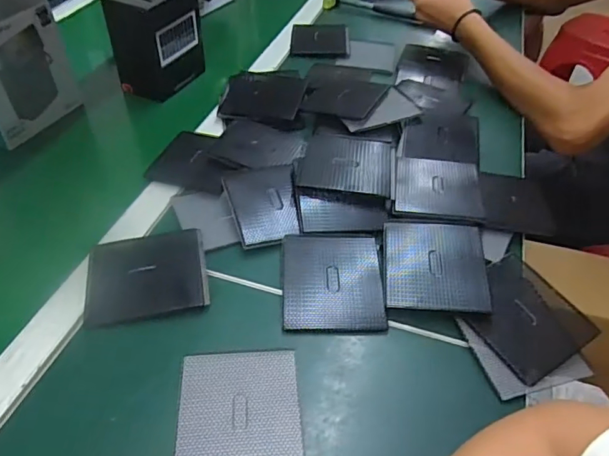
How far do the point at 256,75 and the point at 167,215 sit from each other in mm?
295

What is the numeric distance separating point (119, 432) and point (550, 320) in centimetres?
39.2

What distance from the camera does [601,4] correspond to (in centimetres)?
187.5

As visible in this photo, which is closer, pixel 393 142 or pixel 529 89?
pixel 393 142

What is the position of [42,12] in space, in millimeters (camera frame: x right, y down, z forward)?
(-328, -271, 614)

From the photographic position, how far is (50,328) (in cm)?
44.6

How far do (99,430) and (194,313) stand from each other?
4.98 inches

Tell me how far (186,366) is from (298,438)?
11.5 cm

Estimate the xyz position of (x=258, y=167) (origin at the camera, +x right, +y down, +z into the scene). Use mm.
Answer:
(-56, -74, 593)

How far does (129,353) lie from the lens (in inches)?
17.07

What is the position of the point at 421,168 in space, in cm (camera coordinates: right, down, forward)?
(14.4, -7.3, 60.1)

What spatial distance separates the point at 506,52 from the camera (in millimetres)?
731

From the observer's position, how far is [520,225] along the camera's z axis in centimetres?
54.8

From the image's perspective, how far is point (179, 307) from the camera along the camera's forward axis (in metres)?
0.47

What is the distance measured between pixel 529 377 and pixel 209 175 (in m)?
0.40

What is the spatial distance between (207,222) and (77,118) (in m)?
0.33

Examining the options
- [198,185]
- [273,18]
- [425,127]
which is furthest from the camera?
[273,18]

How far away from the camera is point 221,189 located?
0.57 meters

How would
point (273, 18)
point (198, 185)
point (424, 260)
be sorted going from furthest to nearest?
point (273, 18), point (198, 185), point (424, 260)

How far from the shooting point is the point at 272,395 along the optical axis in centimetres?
41.5

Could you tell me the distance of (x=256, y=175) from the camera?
58.3 centimetres

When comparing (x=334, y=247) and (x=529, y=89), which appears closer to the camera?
(x=334, y=247)

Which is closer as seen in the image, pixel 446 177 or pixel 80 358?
pixel 80 358
